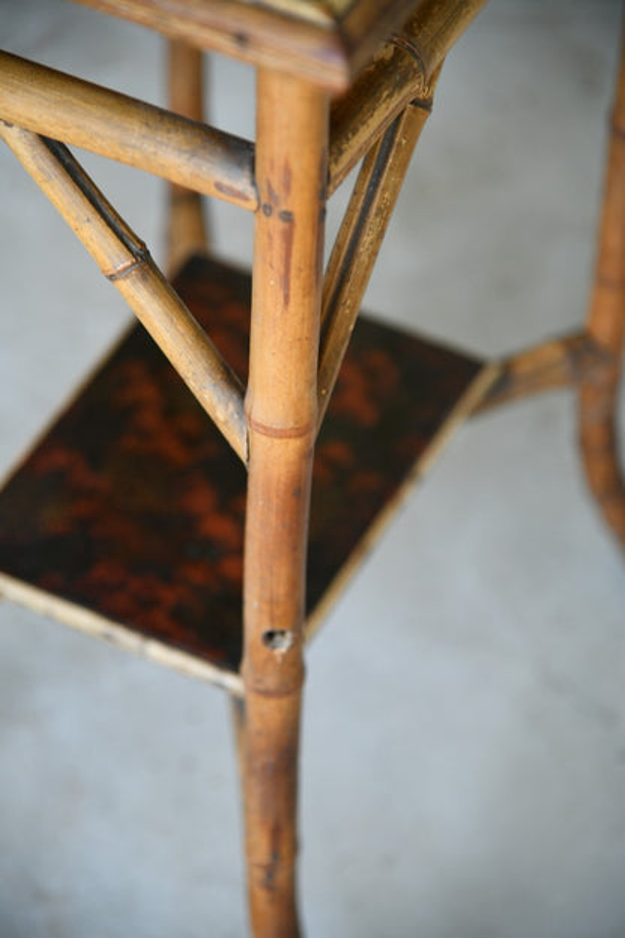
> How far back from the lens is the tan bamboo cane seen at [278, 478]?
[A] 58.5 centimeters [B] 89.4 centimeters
B
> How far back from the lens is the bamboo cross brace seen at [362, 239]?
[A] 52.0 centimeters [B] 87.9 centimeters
B
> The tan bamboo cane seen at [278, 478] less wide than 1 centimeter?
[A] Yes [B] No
B
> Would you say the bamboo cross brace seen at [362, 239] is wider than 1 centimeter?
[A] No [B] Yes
B
